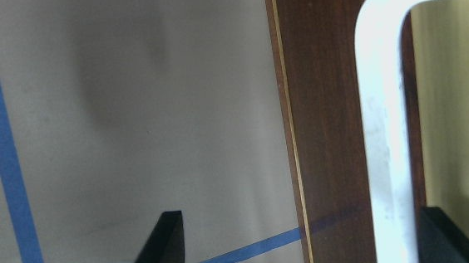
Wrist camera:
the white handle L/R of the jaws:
right
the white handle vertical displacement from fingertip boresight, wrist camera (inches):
up by 3.3
